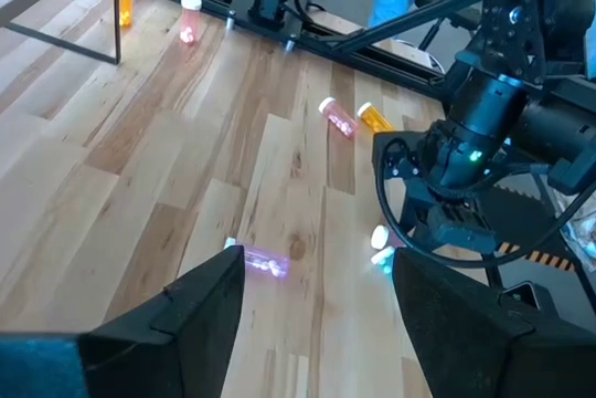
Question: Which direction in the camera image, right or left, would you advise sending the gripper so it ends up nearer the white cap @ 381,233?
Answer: right

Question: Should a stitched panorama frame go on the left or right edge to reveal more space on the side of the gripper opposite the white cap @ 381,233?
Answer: left

